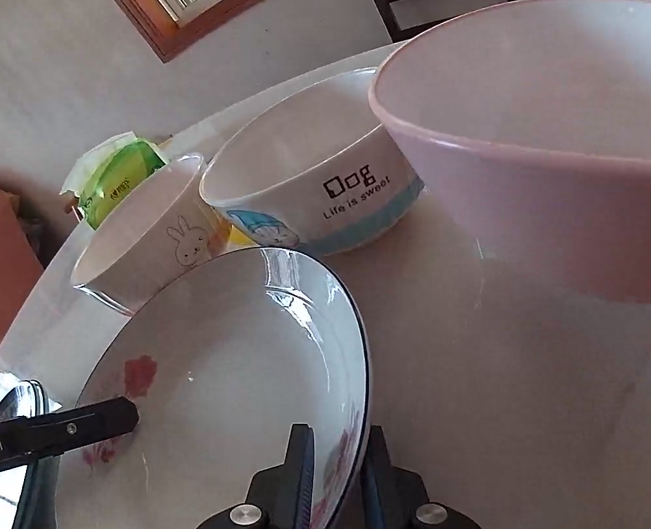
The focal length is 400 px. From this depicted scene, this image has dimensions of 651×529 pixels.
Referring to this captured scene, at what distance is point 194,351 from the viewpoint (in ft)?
0.632

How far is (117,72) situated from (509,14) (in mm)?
1478

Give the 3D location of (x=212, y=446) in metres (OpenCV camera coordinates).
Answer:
(-0.049, 0.076, 0.153)

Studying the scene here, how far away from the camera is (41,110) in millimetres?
1372

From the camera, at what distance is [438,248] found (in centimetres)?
17.5

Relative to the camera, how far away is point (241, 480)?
5.34 inches

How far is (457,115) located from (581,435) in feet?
0.392

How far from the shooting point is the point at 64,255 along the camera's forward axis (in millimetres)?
595

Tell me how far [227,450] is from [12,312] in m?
2.297

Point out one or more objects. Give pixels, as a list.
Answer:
- pink bowl [625,186]

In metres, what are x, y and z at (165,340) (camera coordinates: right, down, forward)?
(-0.085, 0.038, 0.197)

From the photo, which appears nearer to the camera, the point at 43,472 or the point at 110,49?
the point at 43,472

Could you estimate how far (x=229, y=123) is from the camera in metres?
0.529

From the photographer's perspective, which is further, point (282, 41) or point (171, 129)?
point (171, 129)

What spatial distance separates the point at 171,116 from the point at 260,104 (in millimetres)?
978

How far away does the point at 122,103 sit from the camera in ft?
4.286

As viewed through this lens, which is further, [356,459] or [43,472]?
[43,472]

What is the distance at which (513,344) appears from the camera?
12.5 centimetres
